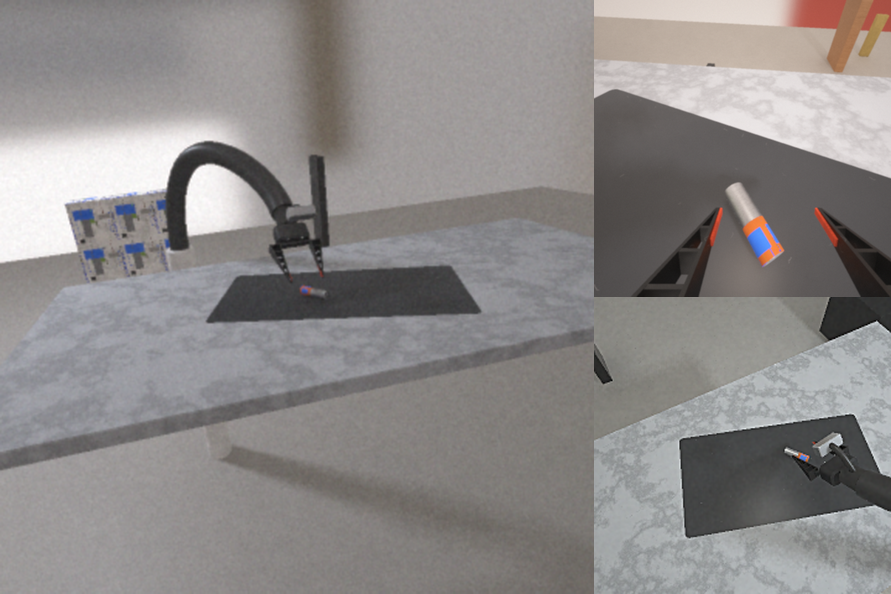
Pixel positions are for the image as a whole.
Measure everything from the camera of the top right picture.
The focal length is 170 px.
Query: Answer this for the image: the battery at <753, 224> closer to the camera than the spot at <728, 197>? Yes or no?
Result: Yes
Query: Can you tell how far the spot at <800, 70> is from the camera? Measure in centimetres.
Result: It's roughly 223.9 cm from the lens.
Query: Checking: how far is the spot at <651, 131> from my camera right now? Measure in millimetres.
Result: 247 mm.
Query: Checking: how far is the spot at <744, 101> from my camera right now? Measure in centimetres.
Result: It's 29.8 cm away.
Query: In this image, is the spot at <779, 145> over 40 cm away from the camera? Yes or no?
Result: No
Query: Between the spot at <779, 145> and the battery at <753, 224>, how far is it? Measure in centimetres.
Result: approx 11.8 cm
